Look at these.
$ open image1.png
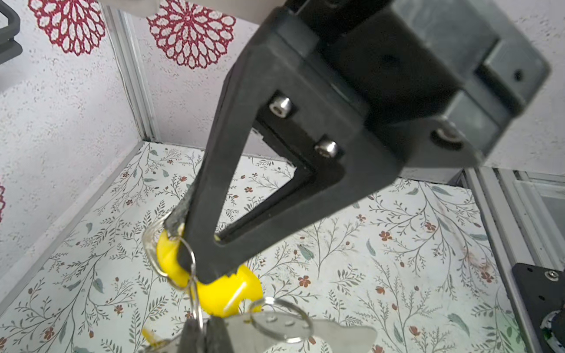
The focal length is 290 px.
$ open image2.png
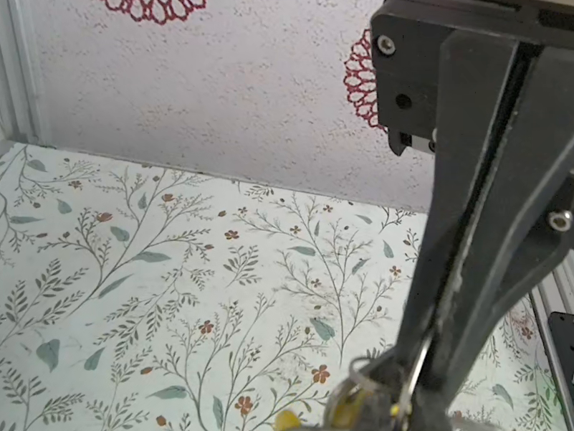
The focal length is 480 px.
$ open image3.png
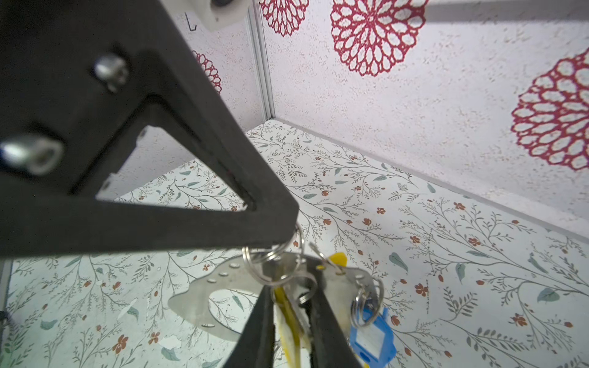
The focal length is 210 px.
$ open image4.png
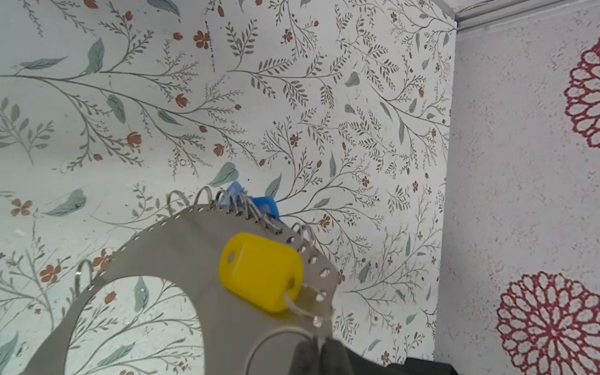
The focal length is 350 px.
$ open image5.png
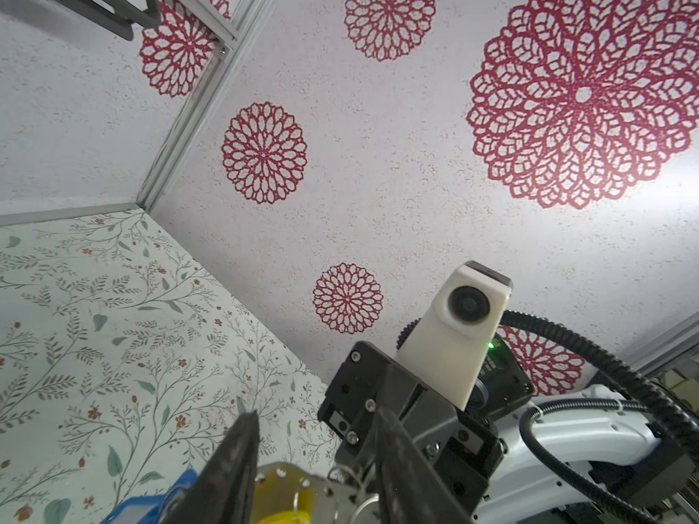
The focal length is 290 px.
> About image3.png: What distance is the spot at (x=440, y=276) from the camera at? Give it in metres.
0.305 m.
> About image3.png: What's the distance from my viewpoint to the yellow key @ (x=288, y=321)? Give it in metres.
0.086 m.
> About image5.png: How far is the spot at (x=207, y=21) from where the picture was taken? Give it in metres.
0.491 m.
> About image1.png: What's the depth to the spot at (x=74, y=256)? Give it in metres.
0.464 m.
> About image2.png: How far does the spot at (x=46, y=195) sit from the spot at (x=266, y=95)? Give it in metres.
0.289 m.
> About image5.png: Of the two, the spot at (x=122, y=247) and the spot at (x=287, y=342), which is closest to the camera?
The spot at (x=122, y=247).
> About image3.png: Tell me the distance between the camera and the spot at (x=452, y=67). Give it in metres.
0.374 m.
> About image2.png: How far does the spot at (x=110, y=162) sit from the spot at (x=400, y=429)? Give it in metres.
0.700 m.
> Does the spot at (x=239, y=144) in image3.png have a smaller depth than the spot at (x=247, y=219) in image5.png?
Yes.
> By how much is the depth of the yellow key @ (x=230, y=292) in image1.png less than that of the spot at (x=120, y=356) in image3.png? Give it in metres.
0.157 m.
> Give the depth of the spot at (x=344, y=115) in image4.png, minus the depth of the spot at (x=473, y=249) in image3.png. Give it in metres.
0.138 m.
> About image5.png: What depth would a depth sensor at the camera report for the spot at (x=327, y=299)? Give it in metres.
0.724 m.
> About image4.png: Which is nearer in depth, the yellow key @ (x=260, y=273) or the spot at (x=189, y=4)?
The yellow key @ (x=260, y=273).
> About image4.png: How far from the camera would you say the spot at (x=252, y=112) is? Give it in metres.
0.378 m.
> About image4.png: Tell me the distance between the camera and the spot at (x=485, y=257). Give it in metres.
0.647 m.
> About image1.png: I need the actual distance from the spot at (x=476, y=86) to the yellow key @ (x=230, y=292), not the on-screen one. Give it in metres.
0.097 m.
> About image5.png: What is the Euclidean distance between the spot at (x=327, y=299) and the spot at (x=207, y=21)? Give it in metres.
0.573 m.
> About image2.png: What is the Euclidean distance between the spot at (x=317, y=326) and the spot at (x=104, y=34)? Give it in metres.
0.463 m.
